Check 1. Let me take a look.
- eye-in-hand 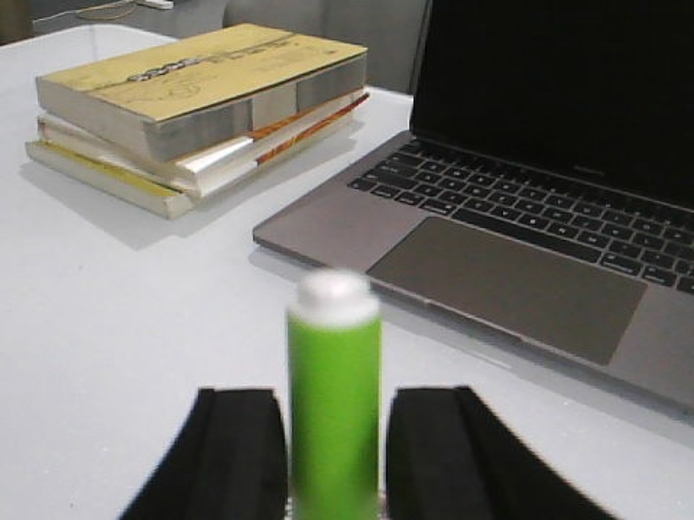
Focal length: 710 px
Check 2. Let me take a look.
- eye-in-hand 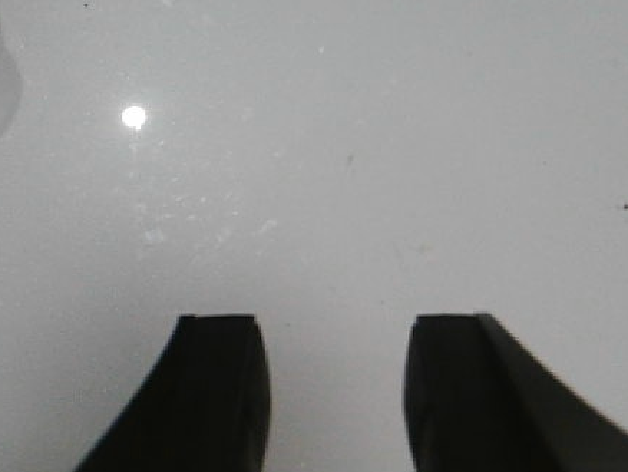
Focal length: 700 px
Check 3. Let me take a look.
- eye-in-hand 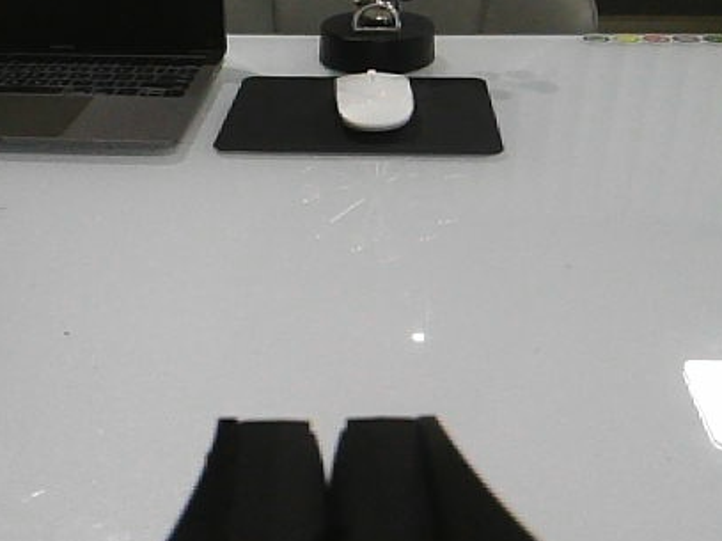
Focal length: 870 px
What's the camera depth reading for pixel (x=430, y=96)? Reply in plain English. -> Roughly 72.0 cm.
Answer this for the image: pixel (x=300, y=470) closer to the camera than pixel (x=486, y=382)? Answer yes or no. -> Yes.
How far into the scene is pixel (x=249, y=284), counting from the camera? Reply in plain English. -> The camera is 47.0 cm from pixel (x=249, y=284).
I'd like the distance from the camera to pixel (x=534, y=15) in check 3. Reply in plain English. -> Around 94.2 cm.
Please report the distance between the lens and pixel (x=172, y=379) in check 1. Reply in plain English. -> 34.4 cm or so.
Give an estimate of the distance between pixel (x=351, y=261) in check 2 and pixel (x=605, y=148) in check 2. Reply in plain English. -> About 16.1 cm.
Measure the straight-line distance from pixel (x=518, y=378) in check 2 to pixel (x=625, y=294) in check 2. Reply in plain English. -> My estimate is 29.9 cm.
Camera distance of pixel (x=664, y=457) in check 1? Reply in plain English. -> It's about 32.0 cm away.
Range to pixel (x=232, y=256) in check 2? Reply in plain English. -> Pixel (x=232, y=256) in check 2 sits about 35.6 cm away.
